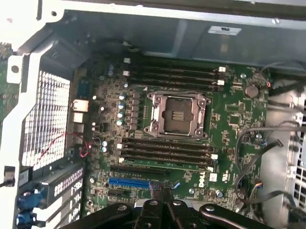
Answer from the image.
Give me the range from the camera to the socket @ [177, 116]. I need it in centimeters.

30.5 centimeters.

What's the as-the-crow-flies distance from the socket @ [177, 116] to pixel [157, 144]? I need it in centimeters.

5.6 centimeters.

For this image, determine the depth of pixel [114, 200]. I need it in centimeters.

31.2 centimeters.

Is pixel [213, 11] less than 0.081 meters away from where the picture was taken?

No.

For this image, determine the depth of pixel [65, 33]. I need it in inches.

7.7 inches.

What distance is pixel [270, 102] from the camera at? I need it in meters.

0.317 meters.

